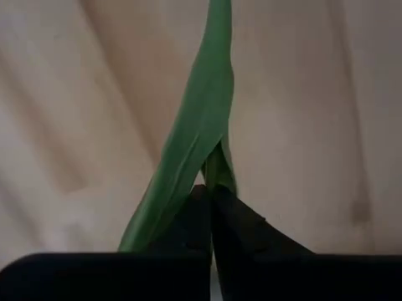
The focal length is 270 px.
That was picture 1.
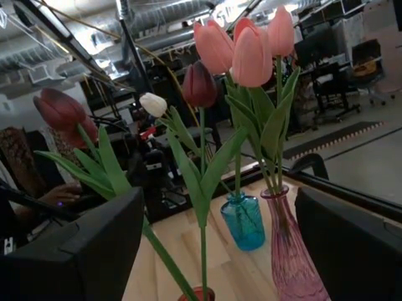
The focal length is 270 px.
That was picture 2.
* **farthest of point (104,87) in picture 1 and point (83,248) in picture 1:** point (83,248) in picture 1
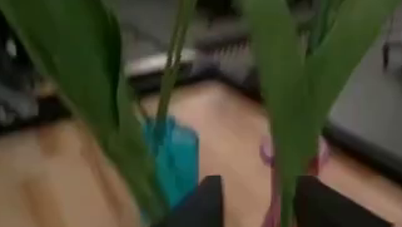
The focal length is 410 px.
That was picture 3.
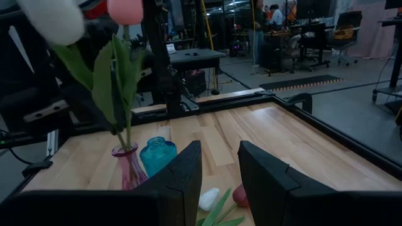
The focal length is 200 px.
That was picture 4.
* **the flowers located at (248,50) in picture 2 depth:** 24.3 centimeters
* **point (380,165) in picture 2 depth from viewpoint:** 246.9 centimeters
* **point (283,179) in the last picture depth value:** 6.5 centimeters
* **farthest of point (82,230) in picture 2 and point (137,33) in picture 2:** point (137,33) in picture 2
